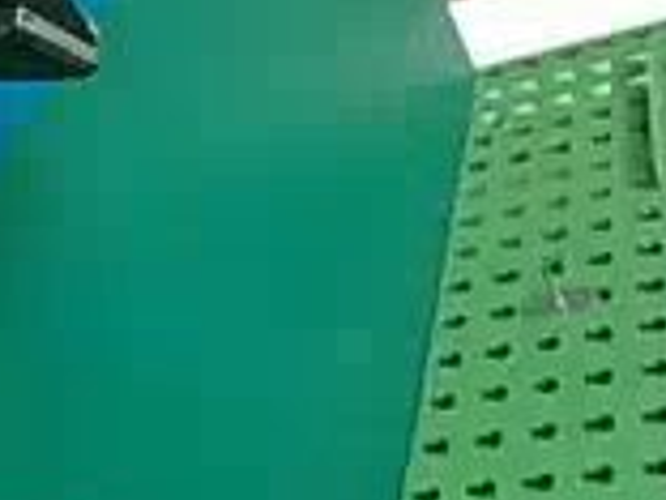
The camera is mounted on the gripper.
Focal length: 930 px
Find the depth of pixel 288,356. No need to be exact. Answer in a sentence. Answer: The depth is 26 in.
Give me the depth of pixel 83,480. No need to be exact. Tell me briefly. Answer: 19 in from the camera.
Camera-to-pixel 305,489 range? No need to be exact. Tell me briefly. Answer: About 26 in.
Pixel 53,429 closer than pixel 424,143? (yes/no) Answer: Yes.
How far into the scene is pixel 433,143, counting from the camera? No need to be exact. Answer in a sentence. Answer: The camera is 41 in from pixel 433,143.
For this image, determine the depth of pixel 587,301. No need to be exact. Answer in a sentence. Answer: The depth is 33 in.
